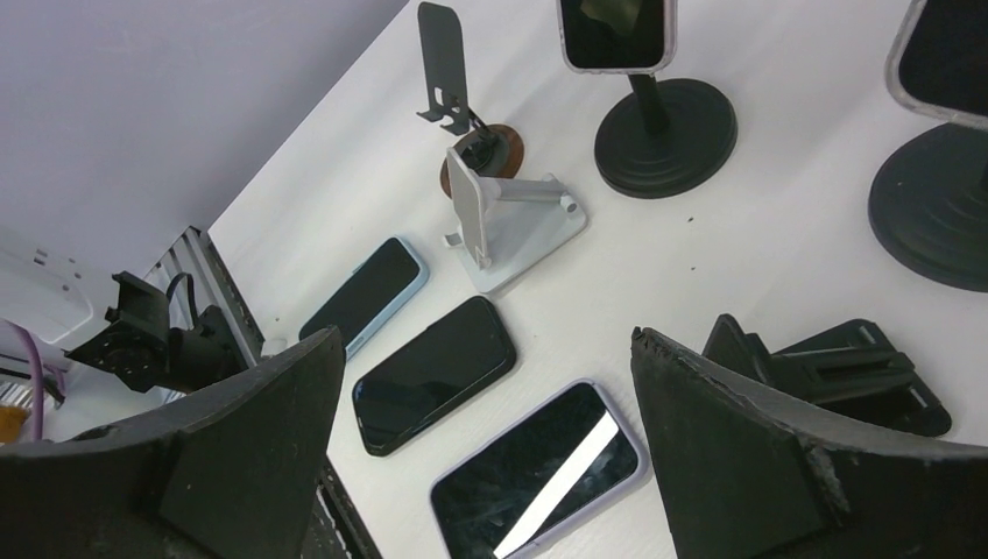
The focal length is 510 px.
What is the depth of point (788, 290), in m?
0.320
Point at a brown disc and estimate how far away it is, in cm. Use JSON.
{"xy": [516, 146], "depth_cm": 49.1}
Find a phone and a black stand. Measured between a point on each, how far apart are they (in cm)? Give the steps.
Phone: pixel (458, 355), depth ≈ 41.0 cm
Black stand: pixel (667, 134), depth ≈ 39.9 cm
Difference across the image ≈ 24.3 cm
Depth difference = 41.0 - 39.9 = 1.1 cm
Straight-line distance = √(difference across the image² + depth difference²) = √(24.3² + 1.1²) = 24.3 cm
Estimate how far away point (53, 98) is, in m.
0.605
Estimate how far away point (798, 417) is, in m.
0.080
